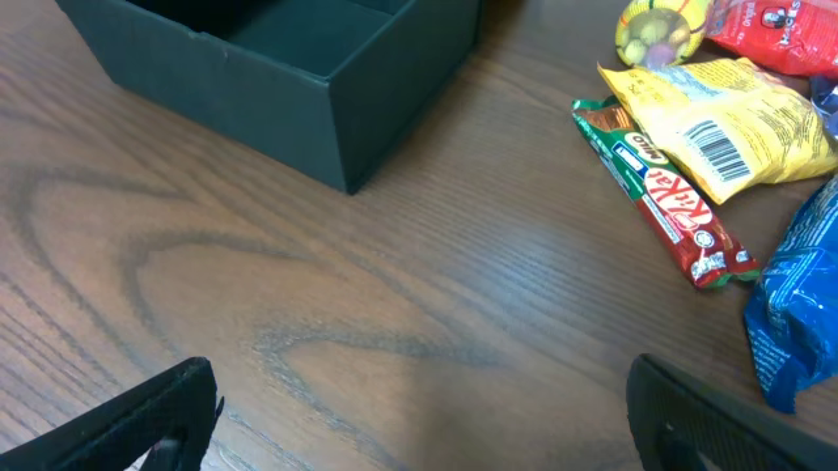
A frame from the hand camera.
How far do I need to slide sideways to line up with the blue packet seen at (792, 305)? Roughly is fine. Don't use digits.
right by fifteen centimetres
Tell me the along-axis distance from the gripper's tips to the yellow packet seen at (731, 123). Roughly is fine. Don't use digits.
sixteen centimetres
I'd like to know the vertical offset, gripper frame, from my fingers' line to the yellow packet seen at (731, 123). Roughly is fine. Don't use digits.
up by three centimetres
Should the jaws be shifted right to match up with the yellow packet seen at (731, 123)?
yes
